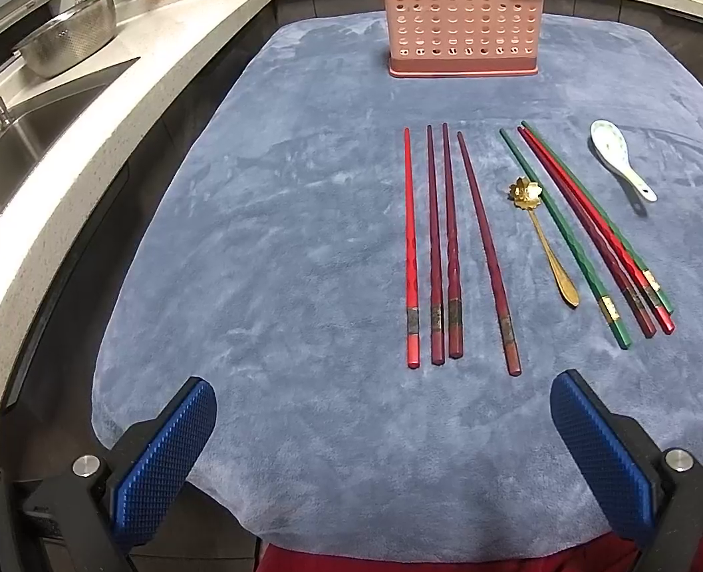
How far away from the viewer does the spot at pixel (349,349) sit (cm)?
26.3
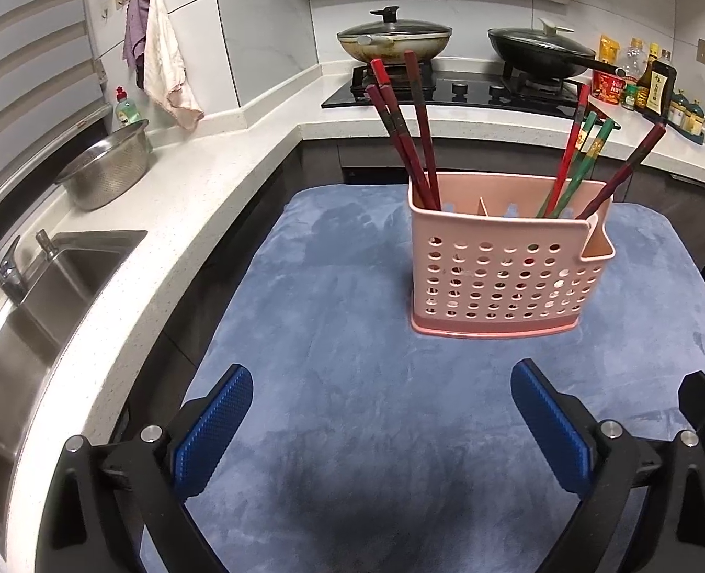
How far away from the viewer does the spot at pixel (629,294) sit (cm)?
29.2
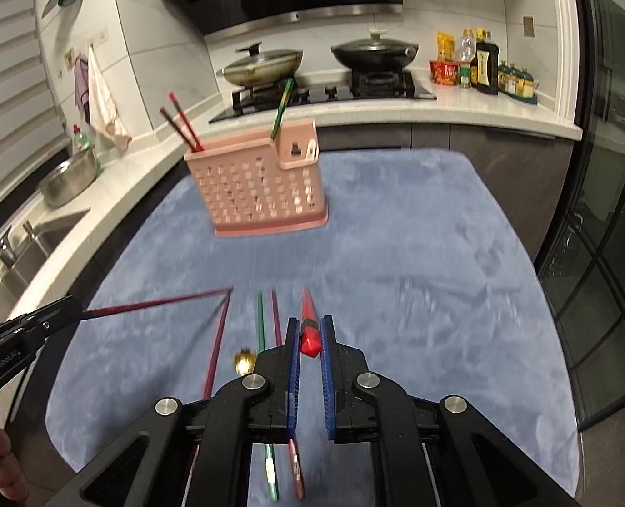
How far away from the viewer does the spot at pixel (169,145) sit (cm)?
76.5
